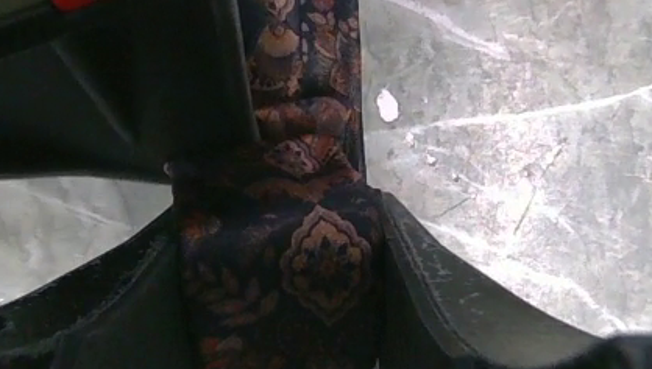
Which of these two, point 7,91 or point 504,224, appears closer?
point 7,91

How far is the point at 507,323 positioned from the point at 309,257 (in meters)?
0.048

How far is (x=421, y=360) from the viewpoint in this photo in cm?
8.5

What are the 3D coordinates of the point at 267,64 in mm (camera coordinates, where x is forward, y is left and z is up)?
(131, 12, 24)

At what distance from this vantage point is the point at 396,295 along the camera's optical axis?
106 millimetres

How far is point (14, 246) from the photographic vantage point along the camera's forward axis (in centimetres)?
17.4

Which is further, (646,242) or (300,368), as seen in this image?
(646,242)

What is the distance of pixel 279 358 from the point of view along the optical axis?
12.6cm

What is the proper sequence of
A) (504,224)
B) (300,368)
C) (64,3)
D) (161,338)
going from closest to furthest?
(64,3)
(161,338)
(300,368)
(504,224)

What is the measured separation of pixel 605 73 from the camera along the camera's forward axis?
17.4 cm

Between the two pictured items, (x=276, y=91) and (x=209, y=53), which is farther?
(x=276, y=91)

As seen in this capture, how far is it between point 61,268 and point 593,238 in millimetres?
142

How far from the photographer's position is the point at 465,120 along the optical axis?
174 millimetres

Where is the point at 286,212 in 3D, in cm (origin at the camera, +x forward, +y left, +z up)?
(12.1, 0.7, -0.5)

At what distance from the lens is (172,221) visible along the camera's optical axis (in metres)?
0.120

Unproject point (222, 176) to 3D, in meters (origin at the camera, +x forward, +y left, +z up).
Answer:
(0.130, 0.020, 0.002)

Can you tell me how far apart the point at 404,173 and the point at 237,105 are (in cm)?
6.5

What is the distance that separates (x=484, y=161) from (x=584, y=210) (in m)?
0.032

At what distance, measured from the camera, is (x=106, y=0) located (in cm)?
7.3

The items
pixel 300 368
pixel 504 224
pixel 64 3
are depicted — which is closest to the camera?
pixel 64 3

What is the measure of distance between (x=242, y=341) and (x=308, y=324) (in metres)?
0.012

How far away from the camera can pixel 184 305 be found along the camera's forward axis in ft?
0.391
